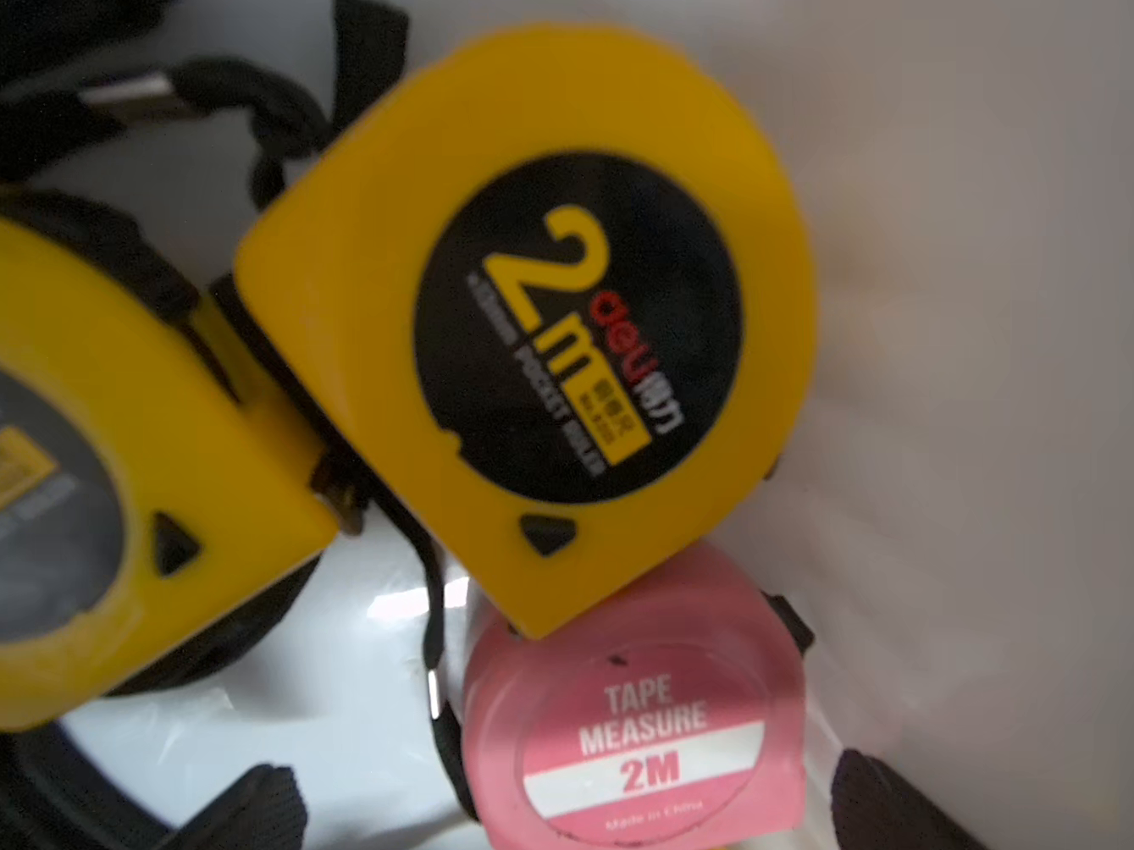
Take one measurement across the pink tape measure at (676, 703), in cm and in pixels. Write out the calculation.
True size: about 5.7 cm
Edges: (464, 760), (803, 670)
Apparent size = sqrt((803 - 464)^2 + (760 - 670)^2) = 351 px
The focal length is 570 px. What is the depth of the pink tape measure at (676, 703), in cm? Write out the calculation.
Depth = focal length * true size / apparent size = 570 * 5.7 / 351 = 9.3 cm
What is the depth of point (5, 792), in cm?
9.2
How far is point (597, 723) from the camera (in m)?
0.090
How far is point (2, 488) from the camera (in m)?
0.058
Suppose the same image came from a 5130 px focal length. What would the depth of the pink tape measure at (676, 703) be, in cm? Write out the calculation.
Depth = focal length * true size / apparent size = 5130 * 5.7 / 351 = 83.3 cm
